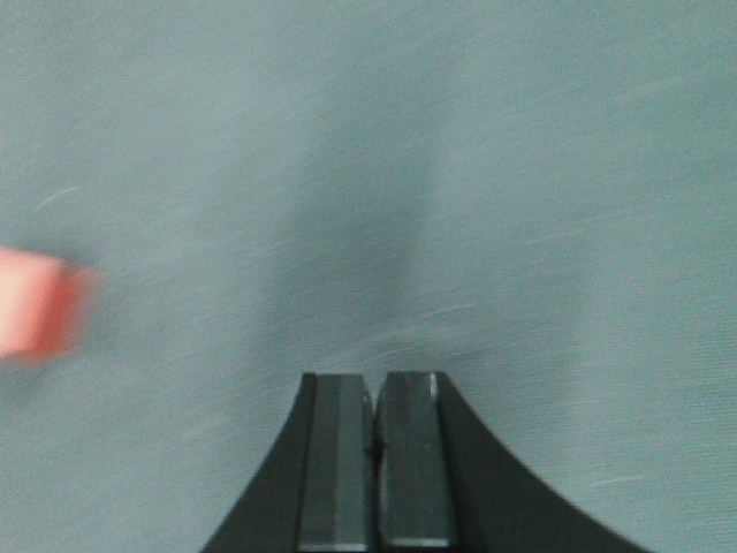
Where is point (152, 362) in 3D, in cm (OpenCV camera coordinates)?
(-8.9, 4.4, 23.9)

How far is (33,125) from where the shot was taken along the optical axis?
0.892 feet

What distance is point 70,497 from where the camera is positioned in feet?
0.742

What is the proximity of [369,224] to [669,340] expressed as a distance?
0.132m

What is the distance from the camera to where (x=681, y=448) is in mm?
220

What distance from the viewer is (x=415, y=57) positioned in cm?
27.7

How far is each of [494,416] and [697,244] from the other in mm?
113

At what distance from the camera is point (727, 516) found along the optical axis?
21.2 cm

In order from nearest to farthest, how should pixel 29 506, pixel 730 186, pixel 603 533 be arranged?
pixel 603 533
pixel 29 506
pixel 730 186

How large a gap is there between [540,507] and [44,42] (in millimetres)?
312

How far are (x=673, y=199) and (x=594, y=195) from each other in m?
0.033

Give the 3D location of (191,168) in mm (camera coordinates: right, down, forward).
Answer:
(-81, -41, 264)

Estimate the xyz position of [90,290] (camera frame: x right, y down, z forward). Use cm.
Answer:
(-11.9, 1.4, 24.8)

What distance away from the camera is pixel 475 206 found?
0.834 feet

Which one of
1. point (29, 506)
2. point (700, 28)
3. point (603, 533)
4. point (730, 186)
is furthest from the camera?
point (700, 28)

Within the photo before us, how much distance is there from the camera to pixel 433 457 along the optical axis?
0.089 metres

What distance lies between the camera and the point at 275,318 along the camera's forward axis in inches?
9.56

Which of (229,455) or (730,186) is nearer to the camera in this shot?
(229,455)

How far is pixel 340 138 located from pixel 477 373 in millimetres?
123

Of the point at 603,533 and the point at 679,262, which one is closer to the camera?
the point at 603,533

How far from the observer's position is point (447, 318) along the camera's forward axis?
24.0cm

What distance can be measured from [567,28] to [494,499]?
261mm

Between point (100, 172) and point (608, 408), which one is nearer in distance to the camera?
point (608, 408)
